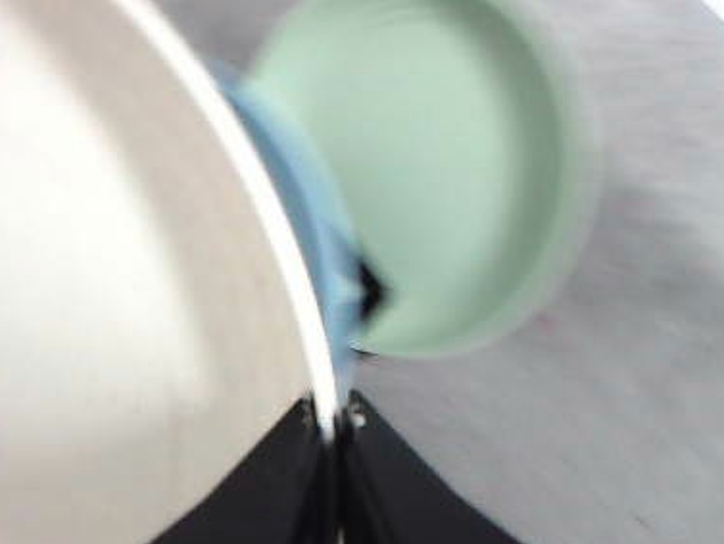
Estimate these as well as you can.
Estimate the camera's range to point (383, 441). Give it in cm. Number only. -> 11.2
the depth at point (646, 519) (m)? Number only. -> 0.517
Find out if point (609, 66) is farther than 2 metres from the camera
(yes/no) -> No.
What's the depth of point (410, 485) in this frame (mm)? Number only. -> 100
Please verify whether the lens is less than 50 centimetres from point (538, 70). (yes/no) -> Yes.
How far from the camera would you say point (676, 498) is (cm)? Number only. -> 53.4
